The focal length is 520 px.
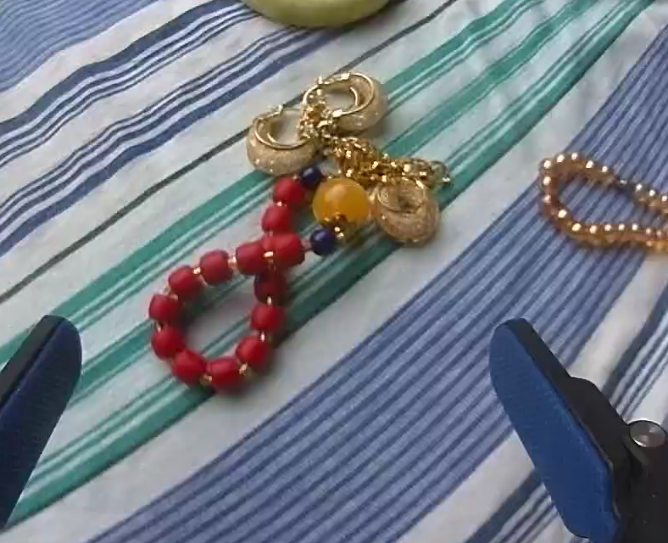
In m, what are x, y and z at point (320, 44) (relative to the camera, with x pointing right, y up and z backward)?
(-0.004, 0.083, -0.179)

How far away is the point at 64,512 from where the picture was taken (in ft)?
0.405

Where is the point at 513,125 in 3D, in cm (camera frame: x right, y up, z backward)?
(6.7, 5.1, -17.9)

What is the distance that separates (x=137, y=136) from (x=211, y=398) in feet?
0.286

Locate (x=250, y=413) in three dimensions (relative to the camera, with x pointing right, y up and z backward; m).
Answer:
(-0.022, -0.040, -0.140)

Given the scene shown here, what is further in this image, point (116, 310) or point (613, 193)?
point (613, 193)

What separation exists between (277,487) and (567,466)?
0.081 meters

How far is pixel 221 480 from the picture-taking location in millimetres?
134

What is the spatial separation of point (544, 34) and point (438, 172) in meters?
0.092

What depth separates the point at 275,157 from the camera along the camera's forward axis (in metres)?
0.159

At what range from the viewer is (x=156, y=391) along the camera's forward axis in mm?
138

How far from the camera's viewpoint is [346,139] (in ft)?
0.534

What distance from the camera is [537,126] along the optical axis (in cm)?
18.0

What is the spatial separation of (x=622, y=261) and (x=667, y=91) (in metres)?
0.098

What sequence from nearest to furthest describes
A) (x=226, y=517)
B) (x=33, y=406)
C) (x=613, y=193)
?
1. (x=33, y=406)
2. (x=226, y=517)
3. (x=613, y=193)

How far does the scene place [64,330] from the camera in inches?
3.95

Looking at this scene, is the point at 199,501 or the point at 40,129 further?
the point at 40,129

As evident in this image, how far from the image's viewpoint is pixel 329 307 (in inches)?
5.97

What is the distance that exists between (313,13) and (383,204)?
7.9cm

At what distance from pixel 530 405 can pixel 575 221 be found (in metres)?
0.091

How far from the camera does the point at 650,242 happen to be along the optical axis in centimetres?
17.1

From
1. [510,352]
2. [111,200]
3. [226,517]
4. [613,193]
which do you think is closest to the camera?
[510,352]

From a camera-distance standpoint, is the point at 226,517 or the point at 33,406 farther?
the point at 226,517
